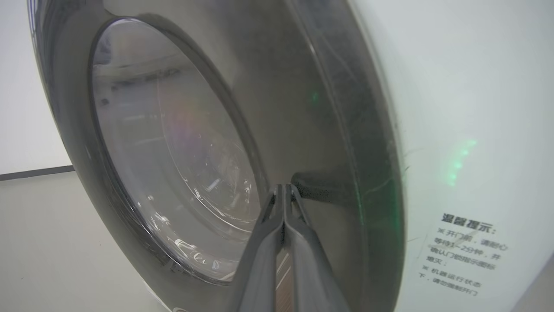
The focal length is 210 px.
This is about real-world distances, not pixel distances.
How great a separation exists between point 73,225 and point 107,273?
38.3 centimetres

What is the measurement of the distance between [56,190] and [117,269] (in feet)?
2.760

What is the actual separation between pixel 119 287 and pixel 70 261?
25.2 cm

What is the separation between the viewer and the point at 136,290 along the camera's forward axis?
23.70 inches

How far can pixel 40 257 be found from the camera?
0.701m

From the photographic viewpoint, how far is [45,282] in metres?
0.612

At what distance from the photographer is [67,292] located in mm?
586

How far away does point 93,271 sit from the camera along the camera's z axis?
66.0cm

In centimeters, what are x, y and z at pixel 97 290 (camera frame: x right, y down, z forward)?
(-52.1, 39.5, 59.8)

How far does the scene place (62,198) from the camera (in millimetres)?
1043

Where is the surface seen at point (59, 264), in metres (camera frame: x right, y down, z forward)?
(-0.727, 0.366, 0.676)

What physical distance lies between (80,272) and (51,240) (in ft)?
0.900

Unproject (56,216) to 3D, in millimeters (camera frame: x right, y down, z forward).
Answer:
(-983, 271, 912)

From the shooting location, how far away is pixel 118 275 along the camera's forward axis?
64.6 centimetres

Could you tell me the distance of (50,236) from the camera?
31.46 inches

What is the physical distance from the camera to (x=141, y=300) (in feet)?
1.884
